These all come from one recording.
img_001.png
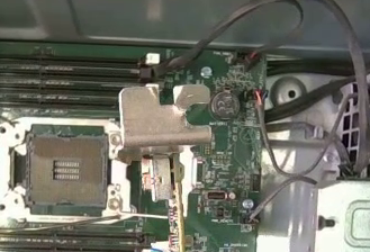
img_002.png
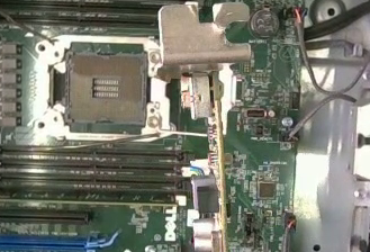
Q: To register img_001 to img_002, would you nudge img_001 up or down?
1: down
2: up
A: 2: up
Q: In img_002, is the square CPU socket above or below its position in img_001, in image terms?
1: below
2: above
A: 2: above
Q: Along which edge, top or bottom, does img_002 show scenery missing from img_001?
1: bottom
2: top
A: 1: bottom
